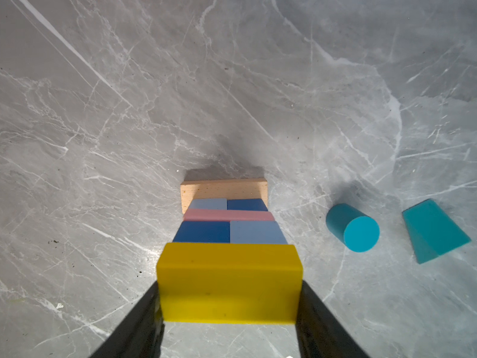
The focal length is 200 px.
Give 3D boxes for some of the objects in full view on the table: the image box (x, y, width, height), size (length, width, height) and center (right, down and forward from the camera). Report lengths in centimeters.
1. blue cylinder: [326, 203, 54, 49]; [3.3, 2.8, 3.0]; [9.7, 3.7, 18.5] cm

